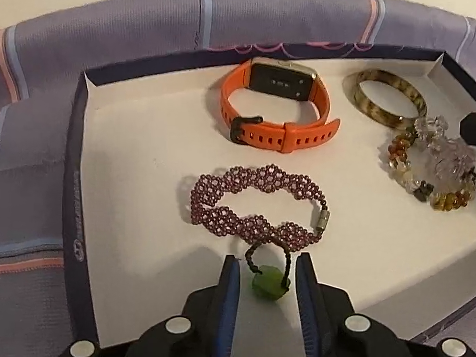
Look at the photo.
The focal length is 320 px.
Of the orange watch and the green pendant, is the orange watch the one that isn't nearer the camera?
Yes.
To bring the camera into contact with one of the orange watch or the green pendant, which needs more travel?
The orange watch.
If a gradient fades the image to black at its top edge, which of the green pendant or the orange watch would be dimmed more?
The orange watch.
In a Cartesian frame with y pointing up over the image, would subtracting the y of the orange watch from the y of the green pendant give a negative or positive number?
Negative.
